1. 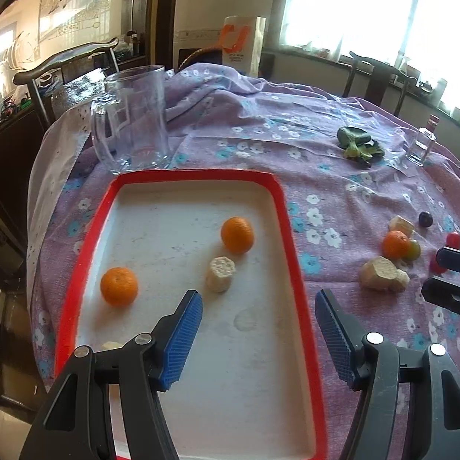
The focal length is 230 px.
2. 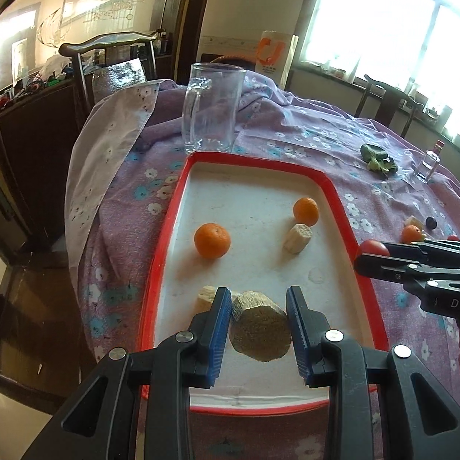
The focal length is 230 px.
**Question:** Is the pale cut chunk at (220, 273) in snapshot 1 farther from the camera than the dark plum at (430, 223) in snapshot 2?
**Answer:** nope

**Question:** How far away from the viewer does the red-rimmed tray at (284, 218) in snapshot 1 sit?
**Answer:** 9.3 inches

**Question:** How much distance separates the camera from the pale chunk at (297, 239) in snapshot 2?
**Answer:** 9.4 inches

